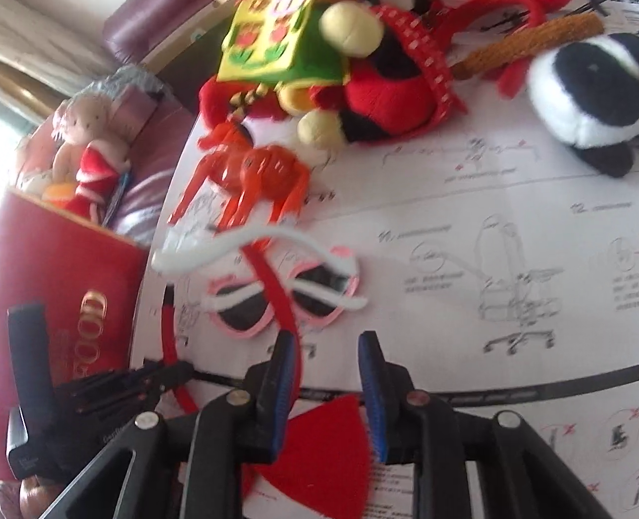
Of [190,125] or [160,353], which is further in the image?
[190,125]

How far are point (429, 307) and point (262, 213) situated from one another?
0.17 meters

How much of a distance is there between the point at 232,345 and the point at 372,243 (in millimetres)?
137

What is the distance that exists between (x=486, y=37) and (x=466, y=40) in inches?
0.86

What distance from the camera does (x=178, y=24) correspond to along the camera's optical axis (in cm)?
76.7

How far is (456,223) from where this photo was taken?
0.18 m

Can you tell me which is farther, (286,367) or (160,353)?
(160,353)

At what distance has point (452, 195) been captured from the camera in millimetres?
185

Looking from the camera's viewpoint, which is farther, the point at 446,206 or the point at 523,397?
the point at 446,206

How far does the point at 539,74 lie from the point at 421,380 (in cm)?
19.7

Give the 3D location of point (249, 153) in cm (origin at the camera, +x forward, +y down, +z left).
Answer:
(22.0, -8.1, 5.4)

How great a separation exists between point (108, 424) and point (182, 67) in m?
0.54

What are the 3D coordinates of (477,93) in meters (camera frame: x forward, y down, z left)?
(0.200, -0.138, -0.130)

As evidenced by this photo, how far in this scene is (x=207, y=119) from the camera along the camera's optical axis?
11.83 inches

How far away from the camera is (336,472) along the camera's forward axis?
0.474ft

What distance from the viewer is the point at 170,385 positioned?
0.21 meters

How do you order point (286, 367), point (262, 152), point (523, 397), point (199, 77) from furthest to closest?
point (199, 77)
point (262, 152)
point (523, 397)
point (286, 367)

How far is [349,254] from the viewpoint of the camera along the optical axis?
208mm

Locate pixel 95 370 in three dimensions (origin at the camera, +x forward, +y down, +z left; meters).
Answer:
(0.290, 0.140, 0.286)

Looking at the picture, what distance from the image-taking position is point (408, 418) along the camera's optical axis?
0.238ft

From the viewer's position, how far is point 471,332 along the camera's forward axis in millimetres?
151

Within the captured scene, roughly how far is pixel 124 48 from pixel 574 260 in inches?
59.11

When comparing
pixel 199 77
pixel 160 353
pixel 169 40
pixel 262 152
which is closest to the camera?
pixel 262 152
